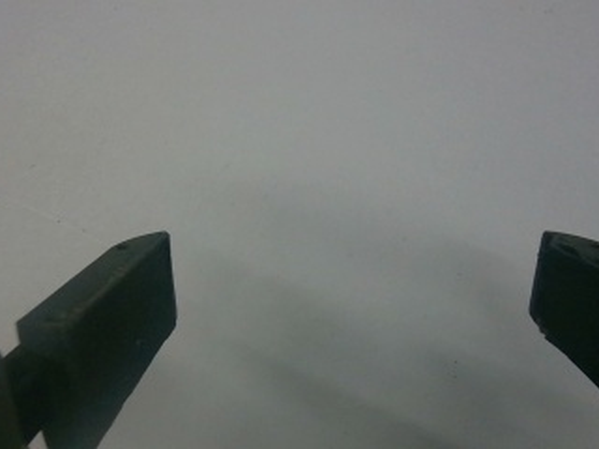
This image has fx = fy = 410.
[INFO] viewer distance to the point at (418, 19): 21.0 cm
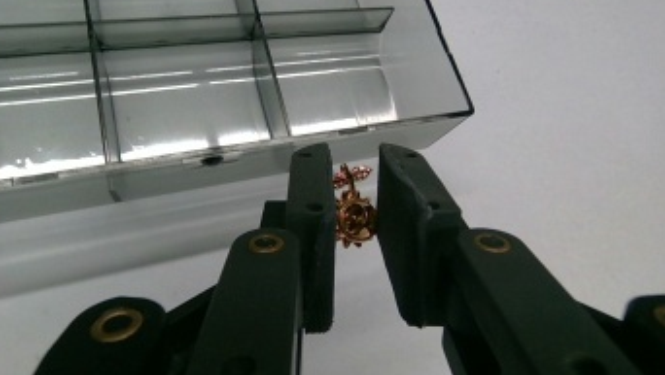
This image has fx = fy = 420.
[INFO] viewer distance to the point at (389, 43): 19.1 cm
